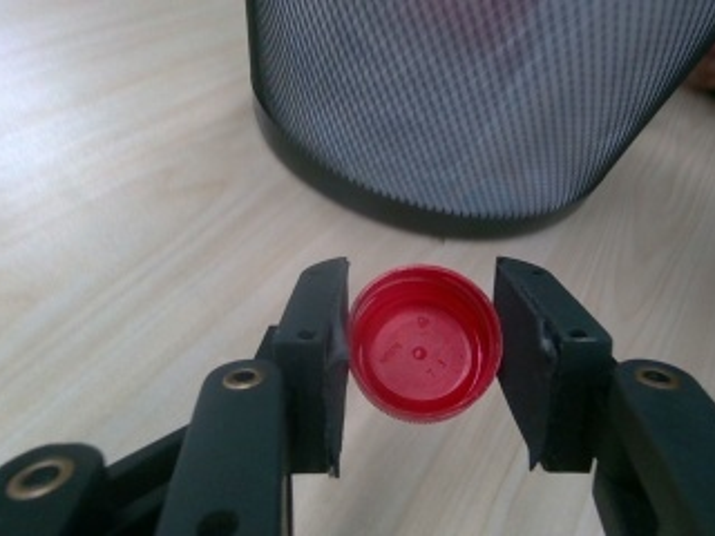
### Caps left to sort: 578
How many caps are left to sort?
There are 578 caps left to sort.

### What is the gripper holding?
The gripper is holding a red plastic bottle cap between its fingers.

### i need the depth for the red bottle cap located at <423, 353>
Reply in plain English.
It's about 3.6 inches away.

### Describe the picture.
A black gripper holds a red bottle cap over a light wood-grain surface, with a dark mesh container in front of it.

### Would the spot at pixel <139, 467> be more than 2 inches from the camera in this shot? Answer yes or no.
yes

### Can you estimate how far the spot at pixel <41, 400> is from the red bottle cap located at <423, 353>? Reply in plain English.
Roughly 4.5 inches in a straight line.

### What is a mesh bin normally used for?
Holding trash or small items.

